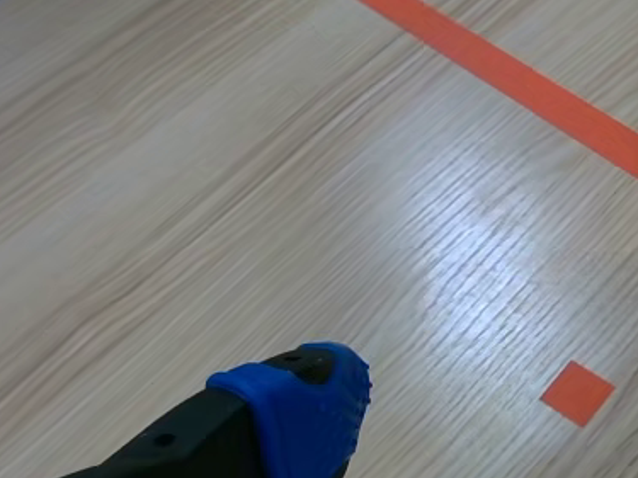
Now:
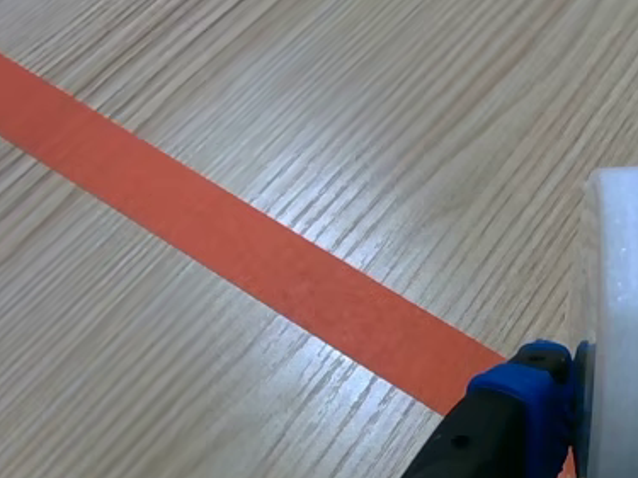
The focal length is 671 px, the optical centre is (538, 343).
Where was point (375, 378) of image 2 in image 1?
[603, 163]
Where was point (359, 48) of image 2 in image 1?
out of view
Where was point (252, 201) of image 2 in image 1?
[540, 74]
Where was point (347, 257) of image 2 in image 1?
[591, 104]
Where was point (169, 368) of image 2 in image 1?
[495, 150]
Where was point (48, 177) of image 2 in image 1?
[433, 57]
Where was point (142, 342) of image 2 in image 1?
[481, 137]
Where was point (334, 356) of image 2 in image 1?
[581, 151]
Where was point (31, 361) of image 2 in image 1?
[427, 142]
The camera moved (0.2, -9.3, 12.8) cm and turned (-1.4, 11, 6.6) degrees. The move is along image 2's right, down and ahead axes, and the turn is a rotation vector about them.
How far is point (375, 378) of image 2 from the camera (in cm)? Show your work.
In image 1: (603, 163)
Lens distortion: small
With the camera's turn undone = (603, 163) rotated by (1.4, -11, -6.6) degrees = (452, 146)
Shift in y = 146 - 378 = -232 px
Pixels from centre = 146 - 343 = -197 px
Depth = (focal length * move down - pixels from centre * move ahead) / shift = (671 * (-9.3) - (-197) * 12.8) / (-232) = (-6240.3 - (-2521.6)) / (-232) = -3718.7 / (-232) = 16.0 cm
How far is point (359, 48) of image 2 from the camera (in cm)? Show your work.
In image 1: out of view, so can't triangulate
Depth ≈ 19.7 cm
